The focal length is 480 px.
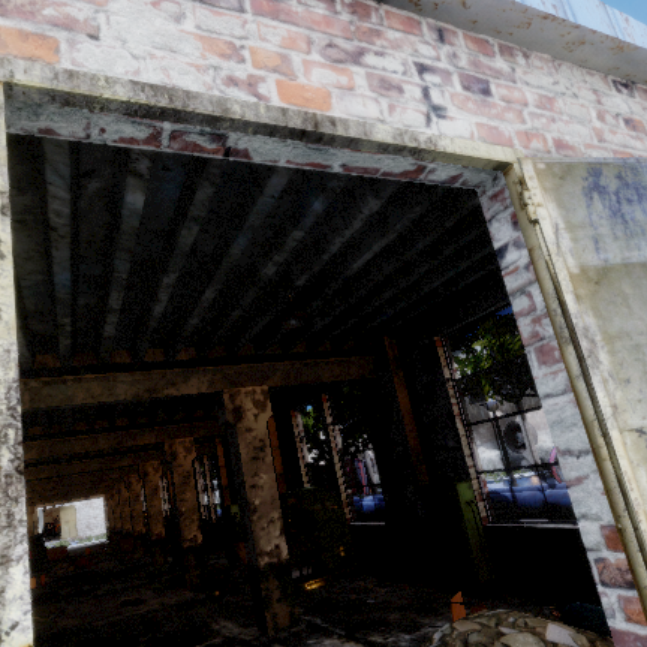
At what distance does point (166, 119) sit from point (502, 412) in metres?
35.0

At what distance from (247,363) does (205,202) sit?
5311 millimetres

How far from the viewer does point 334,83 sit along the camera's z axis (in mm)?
2692

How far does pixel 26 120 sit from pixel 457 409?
742 centimetres

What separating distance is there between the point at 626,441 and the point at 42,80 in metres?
3.22

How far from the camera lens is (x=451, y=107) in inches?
122

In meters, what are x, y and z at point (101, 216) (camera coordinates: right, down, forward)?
(-1.91, -0.89, 4.04)

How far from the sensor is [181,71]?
2245mm

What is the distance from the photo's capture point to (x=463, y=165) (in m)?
3.08

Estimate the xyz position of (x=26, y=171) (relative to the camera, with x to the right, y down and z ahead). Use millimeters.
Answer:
(-2126, -1066, 3366)

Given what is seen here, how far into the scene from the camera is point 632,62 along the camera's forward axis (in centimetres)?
419

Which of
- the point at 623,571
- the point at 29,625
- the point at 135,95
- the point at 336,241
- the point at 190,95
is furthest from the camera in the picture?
the point at 336,241

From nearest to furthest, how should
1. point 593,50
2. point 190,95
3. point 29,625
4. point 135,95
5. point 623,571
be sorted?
1. point 29,625
2. point 135,95
3. point 190,95
4. point 623,571
5. point 593,50

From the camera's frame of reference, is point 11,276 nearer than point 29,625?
No

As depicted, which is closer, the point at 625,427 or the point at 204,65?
the point at 204,65

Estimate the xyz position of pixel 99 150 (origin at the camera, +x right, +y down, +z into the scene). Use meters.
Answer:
(-1.57, -1.19, 3.35)

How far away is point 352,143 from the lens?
264cm

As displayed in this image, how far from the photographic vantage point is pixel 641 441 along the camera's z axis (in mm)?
2661

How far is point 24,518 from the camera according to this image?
1325mm

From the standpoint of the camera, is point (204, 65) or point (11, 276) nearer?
point (11, 276)

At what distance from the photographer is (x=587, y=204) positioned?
3.17 m

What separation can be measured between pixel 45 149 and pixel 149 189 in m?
0.92

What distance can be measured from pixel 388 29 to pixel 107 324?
4456mm
